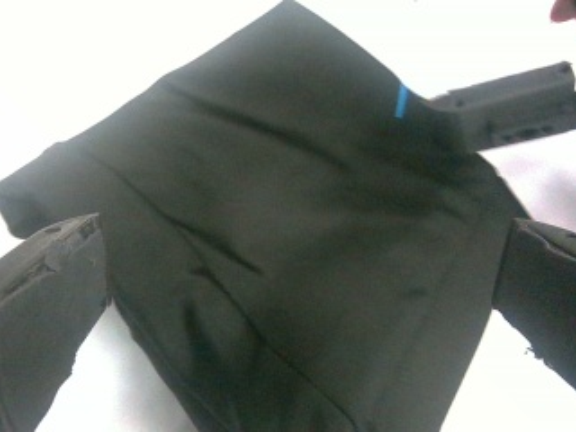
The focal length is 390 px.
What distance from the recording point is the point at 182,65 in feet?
0.631

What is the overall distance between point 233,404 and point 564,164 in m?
0.250

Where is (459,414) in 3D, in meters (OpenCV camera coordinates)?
(0.073, 0.085, 0.170)

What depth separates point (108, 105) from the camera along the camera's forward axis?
0.610 ft

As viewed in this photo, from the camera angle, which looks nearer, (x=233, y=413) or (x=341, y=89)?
(x=233, y=413)

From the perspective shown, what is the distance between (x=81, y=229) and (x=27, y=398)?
0.108 feet

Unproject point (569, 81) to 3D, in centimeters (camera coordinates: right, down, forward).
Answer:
(8.6, -4.1, 12.5)

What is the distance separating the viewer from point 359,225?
17.5 centimetres

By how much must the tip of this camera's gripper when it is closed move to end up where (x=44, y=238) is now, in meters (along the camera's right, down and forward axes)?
(-0.050, -0.003, -0.041)

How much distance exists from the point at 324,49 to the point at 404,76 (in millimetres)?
66

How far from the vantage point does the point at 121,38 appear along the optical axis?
20.5cm

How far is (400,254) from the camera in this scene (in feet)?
0.574

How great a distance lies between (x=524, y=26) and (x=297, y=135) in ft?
0.803

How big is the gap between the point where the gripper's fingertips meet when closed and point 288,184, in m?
0.066

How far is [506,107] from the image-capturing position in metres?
0.127

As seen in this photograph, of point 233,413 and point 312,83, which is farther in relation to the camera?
point 312,83

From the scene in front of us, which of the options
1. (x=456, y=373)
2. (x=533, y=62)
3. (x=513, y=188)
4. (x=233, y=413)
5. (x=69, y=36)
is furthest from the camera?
(x=533, y=62)

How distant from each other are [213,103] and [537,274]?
0.489 ft

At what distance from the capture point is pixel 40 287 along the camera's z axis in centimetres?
6.3

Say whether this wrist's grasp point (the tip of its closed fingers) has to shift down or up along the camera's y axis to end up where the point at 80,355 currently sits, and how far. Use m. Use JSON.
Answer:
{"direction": "down", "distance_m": 0.044}

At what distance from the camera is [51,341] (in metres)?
0.065

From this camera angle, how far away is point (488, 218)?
0.654ft

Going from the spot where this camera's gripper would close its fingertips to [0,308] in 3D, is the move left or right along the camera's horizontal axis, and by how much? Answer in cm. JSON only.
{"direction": "left", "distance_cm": 4.4}

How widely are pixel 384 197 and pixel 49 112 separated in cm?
16.2

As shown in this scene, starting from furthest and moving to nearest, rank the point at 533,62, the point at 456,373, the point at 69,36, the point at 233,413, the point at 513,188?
the point at 533,62 → the point at 513,188 → the point at 69,36 → the point at 456,373 → the point at 233,413

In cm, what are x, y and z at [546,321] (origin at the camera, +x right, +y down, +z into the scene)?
(4.9, 2.0, 7.7)

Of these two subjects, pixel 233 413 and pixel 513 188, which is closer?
pixel 233 413
